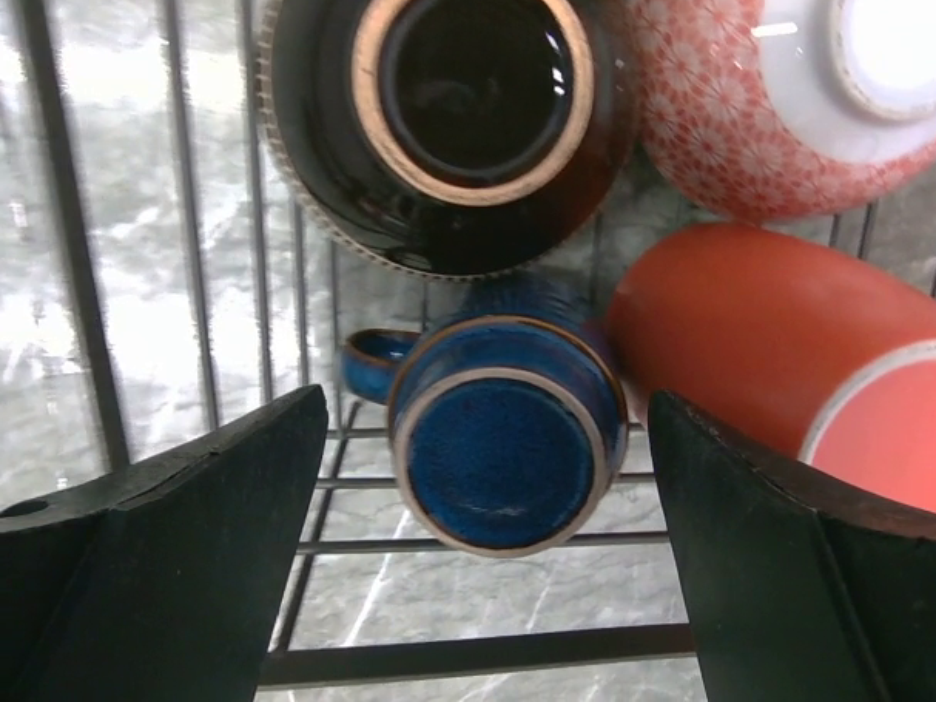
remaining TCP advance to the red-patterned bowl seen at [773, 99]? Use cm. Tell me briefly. About 6.9 cm.
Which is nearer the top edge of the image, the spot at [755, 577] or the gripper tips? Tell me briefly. The gripper tips are closer to the top edge than the spot at [755, 577].
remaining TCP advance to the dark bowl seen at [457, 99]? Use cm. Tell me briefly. About 4.3 cm.
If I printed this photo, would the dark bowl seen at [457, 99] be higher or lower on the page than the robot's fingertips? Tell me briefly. In the photo, the dark bowl seen at [457, 99] appears higher than the robot's fingertips.
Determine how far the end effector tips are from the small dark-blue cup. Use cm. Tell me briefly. About 1.4 cm.
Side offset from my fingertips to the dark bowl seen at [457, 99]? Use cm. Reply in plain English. 0.6 cm to the left to line up with the dark bowl seen at [457, 99].
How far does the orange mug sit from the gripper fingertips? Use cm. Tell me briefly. Distance is 6.8 cm.
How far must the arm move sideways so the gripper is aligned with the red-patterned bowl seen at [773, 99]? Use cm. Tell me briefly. 7.6 cm to the right, roughly.
